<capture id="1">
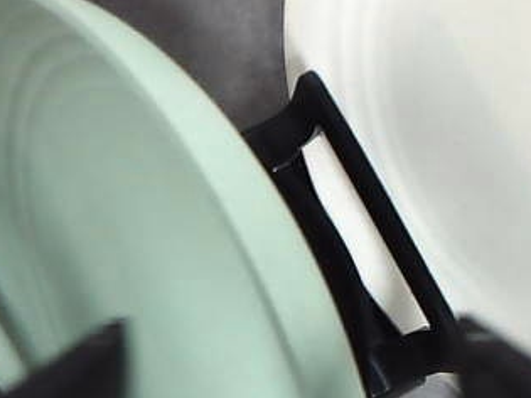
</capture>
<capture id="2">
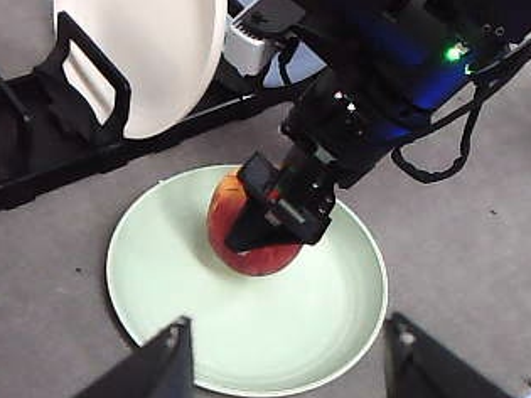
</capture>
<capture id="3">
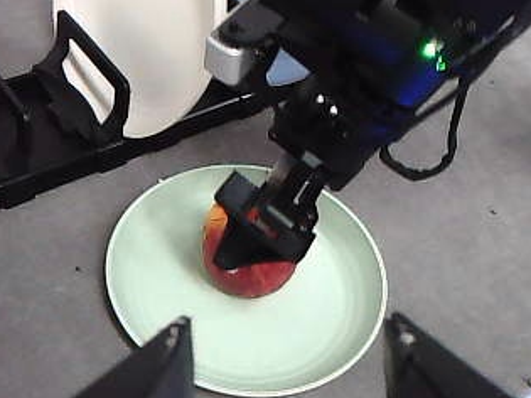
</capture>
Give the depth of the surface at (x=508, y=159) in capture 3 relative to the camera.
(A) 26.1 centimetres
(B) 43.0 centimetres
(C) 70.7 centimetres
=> C
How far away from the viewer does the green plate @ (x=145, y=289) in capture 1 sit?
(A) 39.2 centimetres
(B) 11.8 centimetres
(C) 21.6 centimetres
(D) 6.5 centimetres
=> C
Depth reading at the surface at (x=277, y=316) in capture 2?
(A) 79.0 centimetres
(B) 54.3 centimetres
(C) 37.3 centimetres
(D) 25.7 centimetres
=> B
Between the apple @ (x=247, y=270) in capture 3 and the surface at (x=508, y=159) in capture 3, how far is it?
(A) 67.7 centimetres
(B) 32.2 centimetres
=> B
